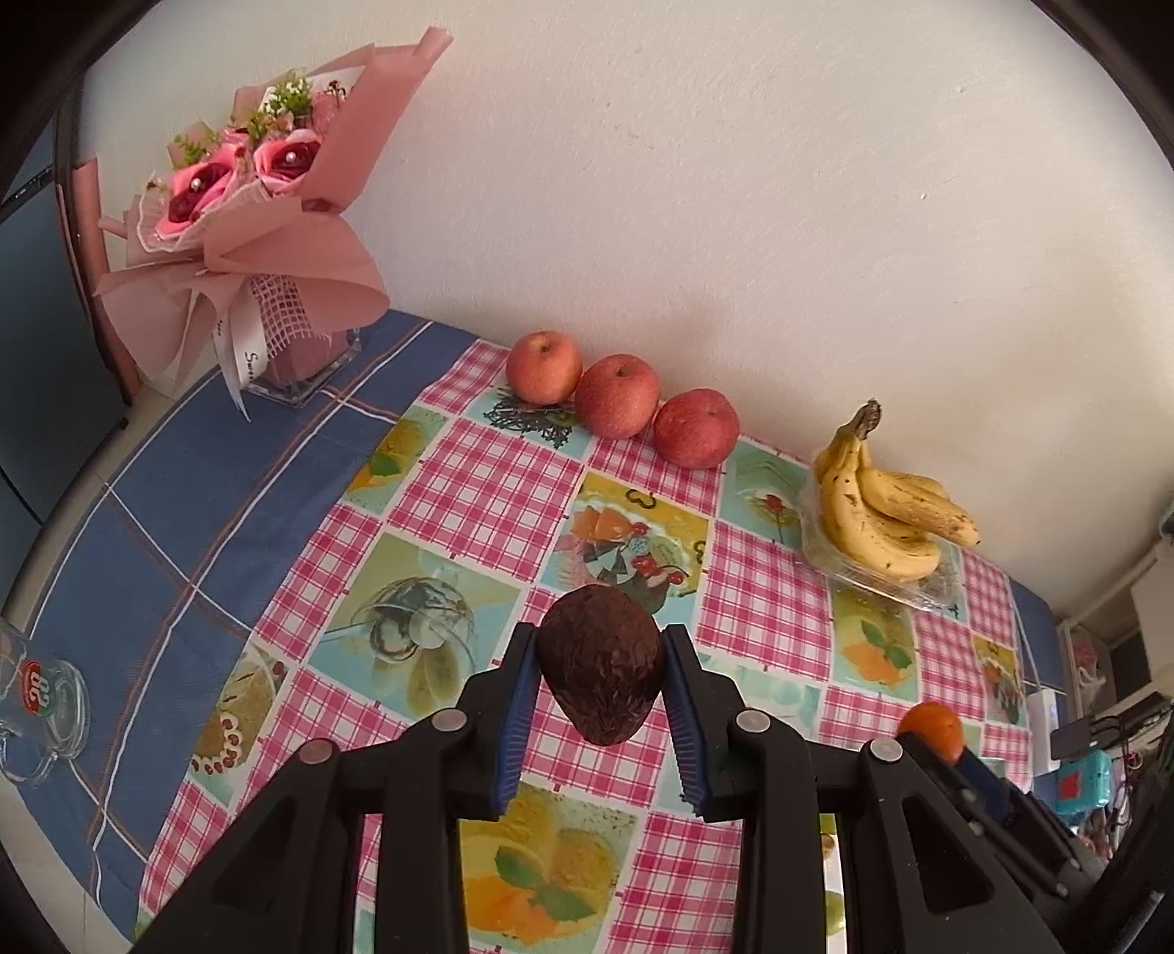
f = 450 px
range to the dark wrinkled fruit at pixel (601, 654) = 10.2 centimetres.
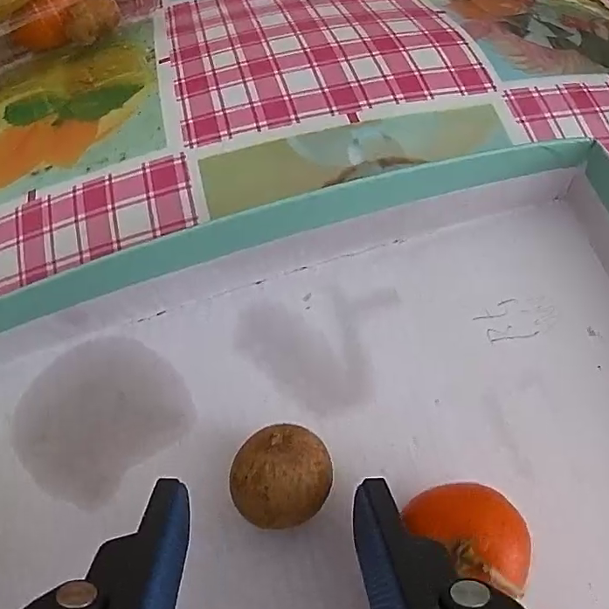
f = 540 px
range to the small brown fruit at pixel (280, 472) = 12.3 centimetres.
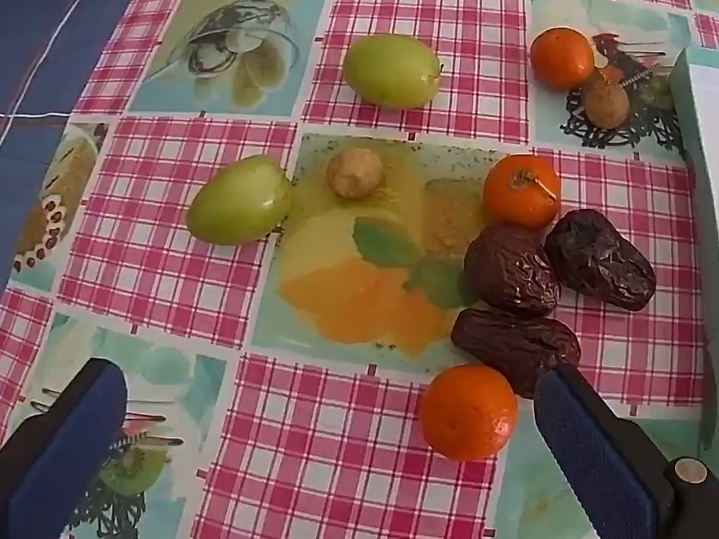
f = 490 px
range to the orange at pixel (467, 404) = 16.7 centimetres.
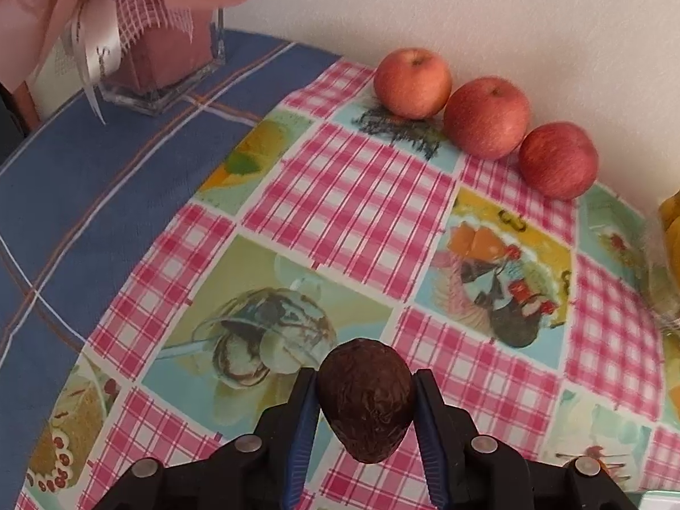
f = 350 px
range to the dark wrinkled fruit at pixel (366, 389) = 10.2 centimetres.
